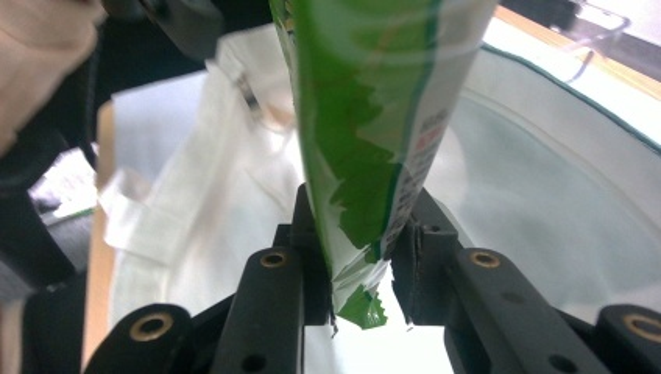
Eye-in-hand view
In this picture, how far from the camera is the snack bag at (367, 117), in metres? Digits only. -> 0.052
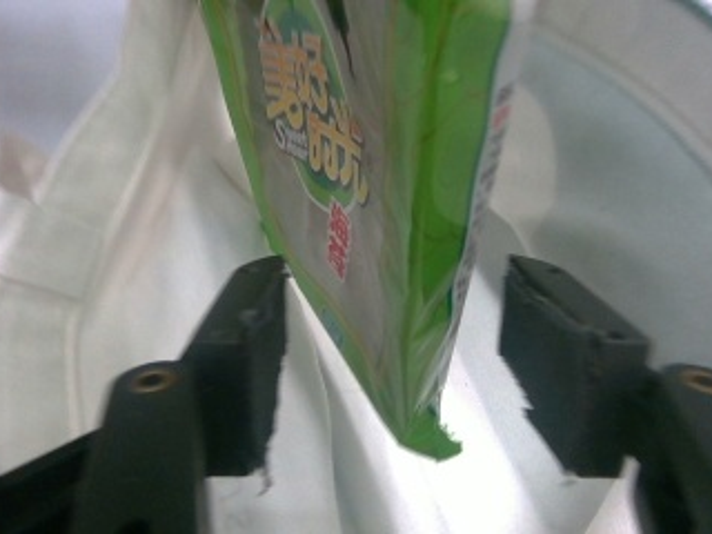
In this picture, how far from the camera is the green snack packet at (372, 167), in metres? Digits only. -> 0.075
